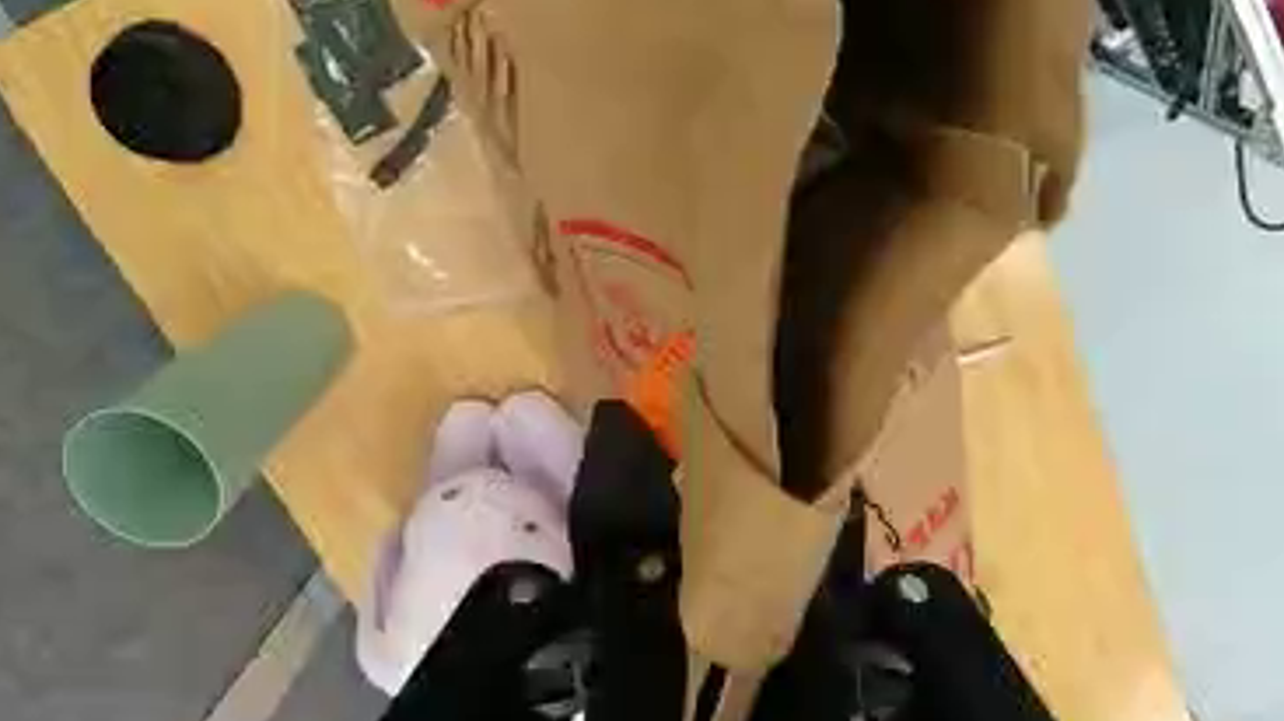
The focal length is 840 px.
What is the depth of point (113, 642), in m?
0.53
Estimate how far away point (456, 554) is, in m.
0.48
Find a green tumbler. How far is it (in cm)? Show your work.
Pixel: (159, 460)
Edge pixels: (179, 359), (254, 477)
Apparent span = √((254 - 179)² + (477 - 359)²) = 140 px
Physical span ≈ 7.9 cm
Distance from the camera = focal length × physical span / apparent span = 840 × 7.9 / 140 = 47.4 cm
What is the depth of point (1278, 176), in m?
1.19
